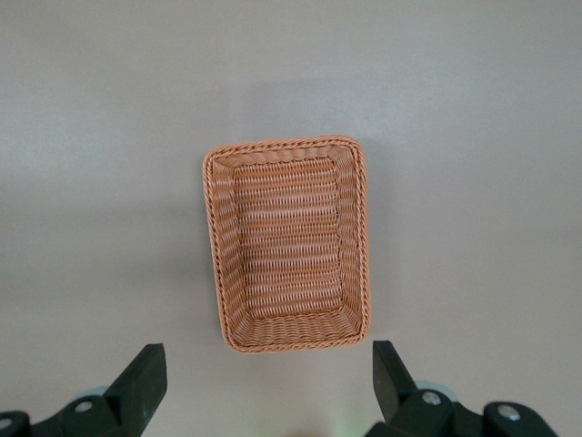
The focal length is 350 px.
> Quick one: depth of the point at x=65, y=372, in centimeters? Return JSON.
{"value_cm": 66.1}
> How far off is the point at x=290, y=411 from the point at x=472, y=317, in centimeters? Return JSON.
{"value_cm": 38.3}
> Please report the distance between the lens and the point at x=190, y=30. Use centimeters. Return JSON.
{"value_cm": 55.3}
